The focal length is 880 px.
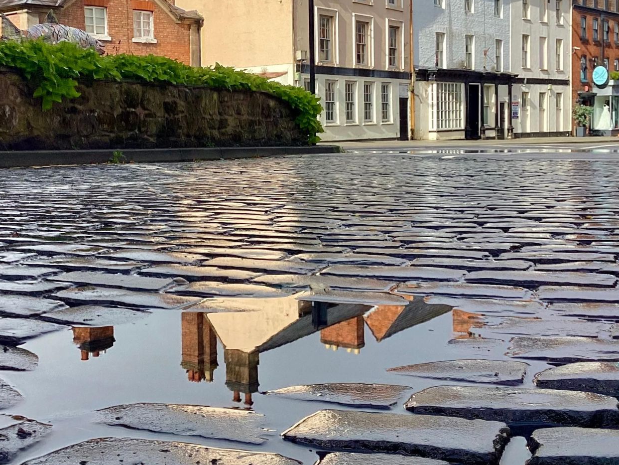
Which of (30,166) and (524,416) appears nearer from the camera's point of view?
(524,416)

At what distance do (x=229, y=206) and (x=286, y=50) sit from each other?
2796 cm

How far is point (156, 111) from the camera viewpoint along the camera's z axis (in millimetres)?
16175

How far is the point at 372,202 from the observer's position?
7706 mm

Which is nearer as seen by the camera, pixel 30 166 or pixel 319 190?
pixel 319 190

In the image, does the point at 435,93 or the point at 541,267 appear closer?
the point at 541,267

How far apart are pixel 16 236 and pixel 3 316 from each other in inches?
89.2

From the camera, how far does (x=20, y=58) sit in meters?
13.2

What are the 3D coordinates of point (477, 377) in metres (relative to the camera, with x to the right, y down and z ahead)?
(0.42, 0.36, 2.29)

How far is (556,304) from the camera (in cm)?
327

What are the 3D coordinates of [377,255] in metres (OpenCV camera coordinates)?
(0.34, 0.11, 4.45)

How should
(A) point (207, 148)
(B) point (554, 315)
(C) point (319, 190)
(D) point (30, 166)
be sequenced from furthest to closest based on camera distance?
(A) point (207, 148)
(D) point (30, 166)
(C) point (319, 190)
(B) point (554, 315)

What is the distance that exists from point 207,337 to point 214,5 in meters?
35.0

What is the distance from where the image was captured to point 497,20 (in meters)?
46.5

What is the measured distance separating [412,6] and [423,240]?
122ft

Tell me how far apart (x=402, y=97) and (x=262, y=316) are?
126 ft

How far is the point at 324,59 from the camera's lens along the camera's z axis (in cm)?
3574

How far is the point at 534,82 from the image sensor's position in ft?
165

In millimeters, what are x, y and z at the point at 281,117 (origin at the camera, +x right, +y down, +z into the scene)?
(-654, -2641, 20250)

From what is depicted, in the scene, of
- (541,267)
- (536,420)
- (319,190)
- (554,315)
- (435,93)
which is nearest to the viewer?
(536,420)

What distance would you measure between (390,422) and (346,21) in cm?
3601

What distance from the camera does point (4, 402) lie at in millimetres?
2067

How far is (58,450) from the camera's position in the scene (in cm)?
175
